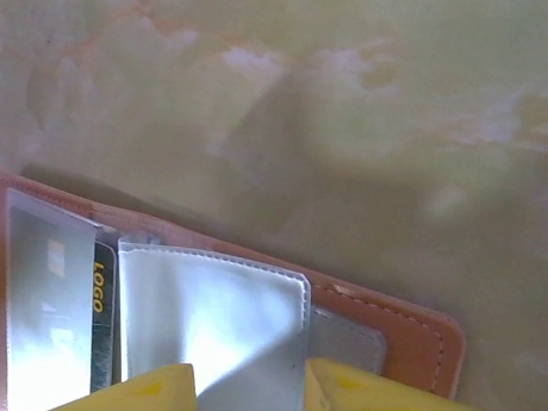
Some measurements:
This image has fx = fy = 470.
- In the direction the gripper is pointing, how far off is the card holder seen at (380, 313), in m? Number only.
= 0.007
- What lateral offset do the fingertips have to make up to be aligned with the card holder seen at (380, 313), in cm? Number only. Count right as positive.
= +2.7
